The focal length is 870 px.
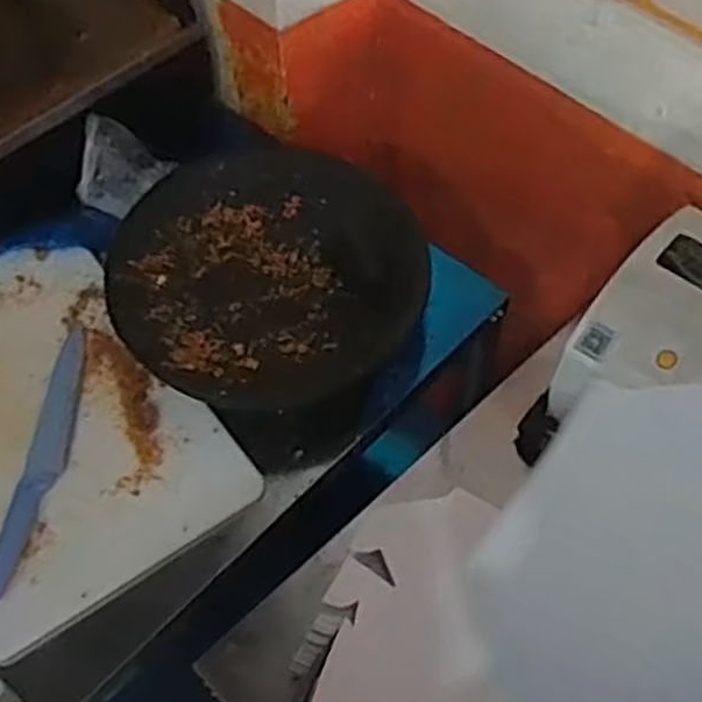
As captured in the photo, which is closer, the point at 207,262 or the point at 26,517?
the point at 26,517

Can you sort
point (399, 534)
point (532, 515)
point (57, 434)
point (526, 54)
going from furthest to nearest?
point (526, 54)
point (57, 434)
point (399, 534)
point (532, 515)

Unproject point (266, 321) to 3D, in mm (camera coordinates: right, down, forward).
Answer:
(-90, -30, 945)

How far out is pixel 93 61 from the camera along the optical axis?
43.16 inches

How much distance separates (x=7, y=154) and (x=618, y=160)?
2.226 ft

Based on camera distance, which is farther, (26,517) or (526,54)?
(526,54)

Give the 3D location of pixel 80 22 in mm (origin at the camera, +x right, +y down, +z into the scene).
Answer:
(-312, -377, 1061)

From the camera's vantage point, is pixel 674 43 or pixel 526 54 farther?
pixel 526 54

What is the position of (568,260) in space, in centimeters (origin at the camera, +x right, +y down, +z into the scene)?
(28.5, -11.7, 114.2)

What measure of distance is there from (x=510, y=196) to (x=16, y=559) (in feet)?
2.477

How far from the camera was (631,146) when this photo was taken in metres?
0.935

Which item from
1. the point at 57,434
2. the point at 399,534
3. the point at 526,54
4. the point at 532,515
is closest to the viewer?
the point at 532,515

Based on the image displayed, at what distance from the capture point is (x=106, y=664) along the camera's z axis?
78.3cm

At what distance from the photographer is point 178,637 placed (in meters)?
0.827

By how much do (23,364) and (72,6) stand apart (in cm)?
41.6

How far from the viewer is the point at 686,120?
35.25 inches

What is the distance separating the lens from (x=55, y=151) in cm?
104.7

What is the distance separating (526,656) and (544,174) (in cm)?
69.2

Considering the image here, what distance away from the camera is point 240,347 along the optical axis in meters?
0.907

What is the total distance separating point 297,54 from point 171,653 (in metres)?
0.701

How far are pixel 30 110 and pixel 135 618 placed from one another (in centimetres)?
58.5

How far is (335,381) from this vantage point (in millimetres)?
901

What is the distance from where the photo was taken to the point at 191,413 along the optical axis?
0.907 metres
